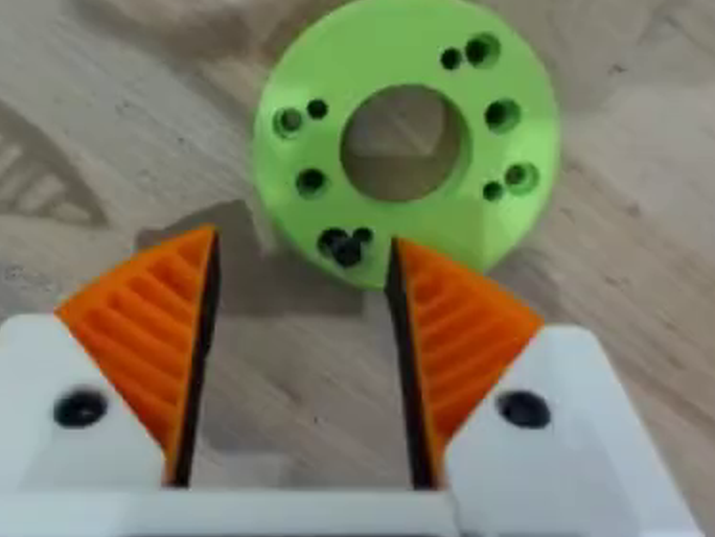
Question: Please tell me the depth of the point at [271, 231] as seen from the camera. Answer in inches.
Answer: 9.1 inches from the camera.

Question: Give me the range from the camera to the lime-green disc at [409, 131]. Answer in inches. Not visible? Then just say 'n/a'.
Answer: Roughly 8.8 inches from the viewpoint.

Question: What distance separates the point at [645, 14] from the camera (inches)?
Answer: Depth: 8.6 inches.

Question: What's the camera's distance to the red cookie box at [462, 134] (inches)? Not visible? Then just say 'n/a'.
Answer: n/a

